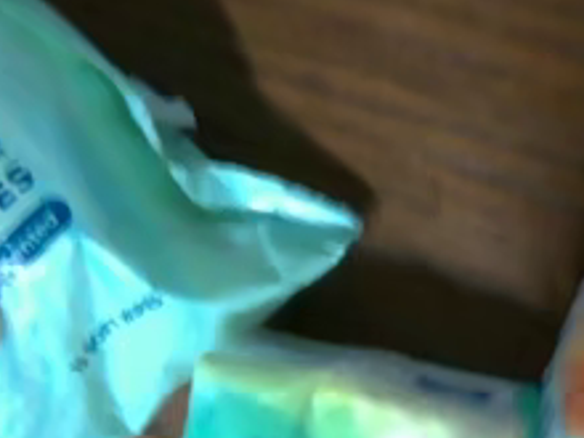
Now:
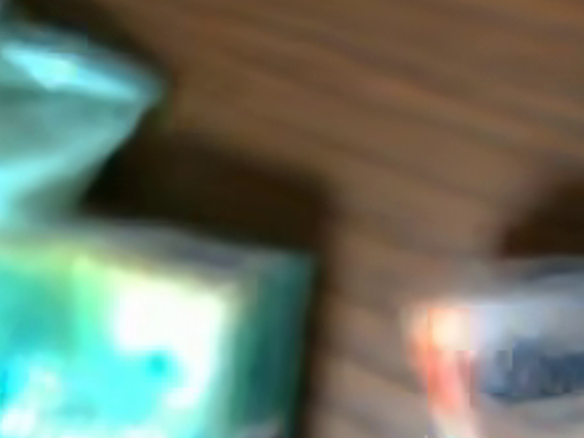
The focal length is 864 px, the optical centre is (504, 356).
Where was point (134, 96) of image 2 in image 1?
[345, 220]
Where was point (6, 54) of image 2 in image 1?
[212, 173]
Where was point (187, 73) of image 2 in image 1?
[382, 188]
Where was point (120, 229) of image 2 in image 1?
[346, 357]
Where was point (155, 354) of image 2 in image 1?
out of view
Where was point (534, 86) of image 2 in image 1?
out of view
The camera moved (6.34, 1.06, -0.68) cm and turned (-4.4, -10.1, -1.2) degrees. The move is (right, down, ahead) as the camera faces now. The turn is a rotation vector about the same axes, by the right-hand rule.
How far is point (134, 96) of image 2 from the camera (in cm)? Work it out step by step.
In image 1: (345, 220)
Lens distortion: small
Without the rotation = (345, 220) rotated by (4.4, 10.1, 1.2) degrees = (501, 152)
Parallax in x = 501 − 134 = 367 px
Pixels from centre = 501 − 504 = -3 px
Depth = (focal length × move right − pixels from centre × move ahead) / parallax = (864 × 6.34 − (-3) × (-0.68)) / 367 = (5477.76 − 2.04) / 367 = 5475.72 / 367 = 14.9 cm
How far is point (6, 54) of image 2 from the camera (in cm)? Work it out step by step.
In image 1: (212, 173)
Lens distortion: too large to triangulate
Estimated depth ≈ 14.4 cm
